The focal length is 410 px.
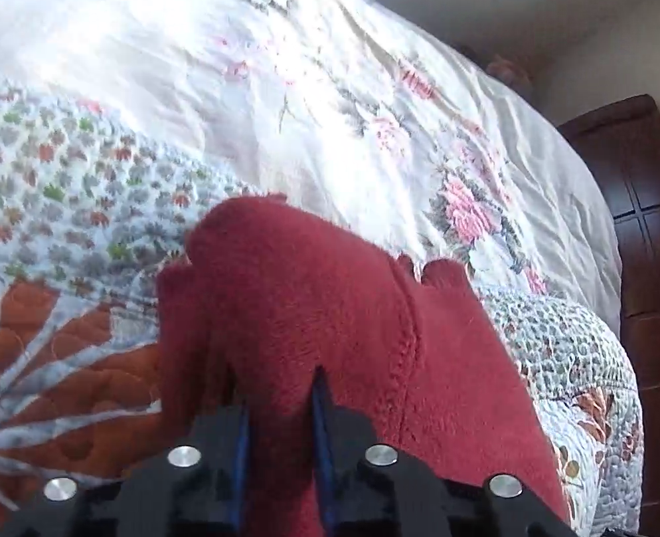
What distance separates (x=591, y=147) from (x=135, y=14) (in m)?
1.490

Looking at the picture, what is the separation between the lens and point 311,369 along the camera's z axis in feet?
0.392

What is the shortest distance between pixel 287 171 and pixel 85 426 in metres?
0.425

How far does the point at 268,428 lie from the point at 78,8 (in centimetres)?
63.0

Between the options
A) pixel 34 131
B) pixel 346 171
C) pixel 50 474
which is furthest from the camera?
pixel 346 171

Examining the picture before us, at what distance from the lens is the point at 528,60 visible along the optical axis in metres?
1.600

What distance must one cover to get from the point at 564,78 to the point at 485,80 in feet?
3.145

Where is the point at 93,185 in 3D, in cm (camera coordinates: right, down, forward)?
(-14.5, -5.3, 21.8)

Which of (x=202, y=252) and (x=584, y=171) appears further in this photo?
(x=584, y=171)

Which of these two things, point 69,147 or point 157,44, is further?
point 157,44

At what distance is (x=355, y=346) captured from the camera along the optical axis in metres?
0.140

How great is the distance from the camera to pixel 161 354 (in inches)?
6.20

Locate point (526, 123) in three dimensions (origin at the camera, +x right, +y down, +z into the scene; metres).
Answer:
(0.537, -0.384, 0.956)

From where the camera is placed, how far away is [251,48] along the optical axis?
1.840 feet

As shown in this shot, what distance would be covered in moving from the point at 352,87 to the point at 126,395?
2.191 ft

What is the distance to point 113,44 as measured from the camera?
438mm

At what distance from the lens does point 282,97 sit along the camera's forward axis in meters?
0.549

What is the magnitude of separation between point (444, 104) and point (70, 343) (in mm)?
845

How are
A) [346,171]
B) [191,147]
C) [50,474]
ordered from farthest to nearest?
1. [346,171]
2. [191,147]
3. [50,474]

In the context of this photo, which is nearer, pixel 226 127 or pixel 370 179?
pixel 226 127

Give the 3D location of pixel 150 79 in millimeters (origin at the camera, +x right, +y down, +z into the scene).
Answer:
(-230, -252, 458)

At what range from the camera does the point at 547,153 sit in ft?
3.092

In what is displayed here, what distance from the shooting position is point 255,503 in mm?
97
